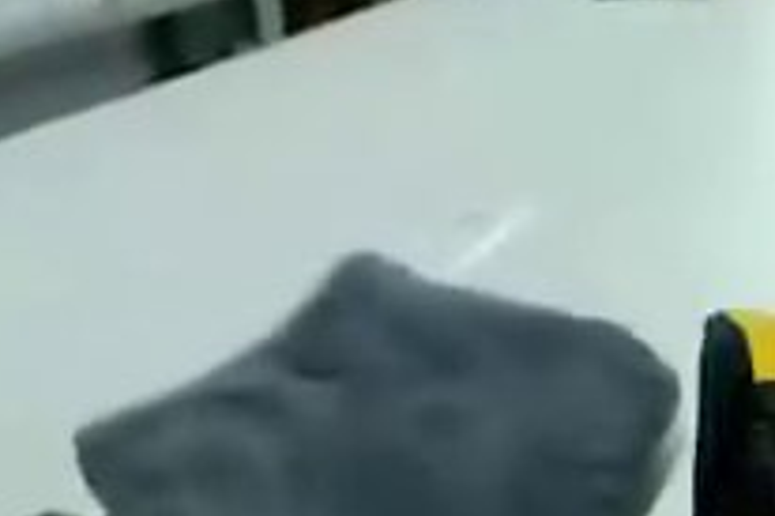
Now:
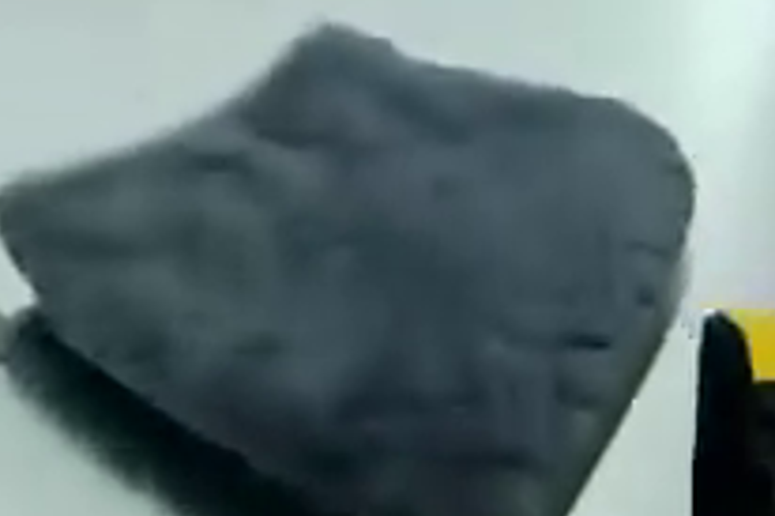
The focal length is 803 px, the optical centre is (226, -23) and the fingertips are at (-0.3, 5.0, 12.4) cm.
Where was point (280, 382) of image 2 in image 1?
out of view
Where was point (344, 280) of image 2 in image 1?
[341, 505]
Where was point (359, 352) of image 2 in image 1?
out of view
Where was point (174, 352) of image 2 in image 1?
out of view
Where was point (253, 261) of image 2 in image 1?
[267, 491]
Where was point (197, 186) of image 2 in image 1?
[230, 421]
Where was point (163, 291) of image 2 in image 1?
out of view
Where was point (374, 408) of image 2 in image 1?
out of view
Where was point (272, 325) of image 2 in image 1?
out of view
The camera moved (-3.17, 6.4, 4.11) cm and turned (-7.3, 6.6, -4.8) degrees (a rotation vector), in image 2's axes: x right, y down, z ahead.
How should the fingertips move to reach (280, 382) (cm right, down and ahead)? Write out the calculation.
Same point in image 1: out of view, so can't triangulate
Depth by eye ≈ 15.9 cm
Right of the camera ≈ 1.2 cm
Down from the camera ≈ 8.8 cm
From the fingertips = (right, down, depth) - fingertips = (1.2, 8.8, 15.9) - (-0.3, 5.0, 12.4) = (1.5, 3.8, 3.5) cm
Would the fingertips close on that exact spot? no
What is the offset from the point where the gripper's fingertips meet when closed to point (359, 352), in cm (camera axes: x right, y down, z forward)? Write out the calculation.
Same point in image 1: out of view, so can't triangulate
Depth by eye ≈ 16.8 cm
Right of the camera ≈ 3.1 cm
Down from the camera ≈ 8.6 cm
From the fingertips = (right, down, depth) - fingertips = (3.1, 8.6, 16.8) - (-0.3, 5.0, 12.4) = (3.4, 3.6, 4.4) cm
Would the fingertips close on that exact spot? no
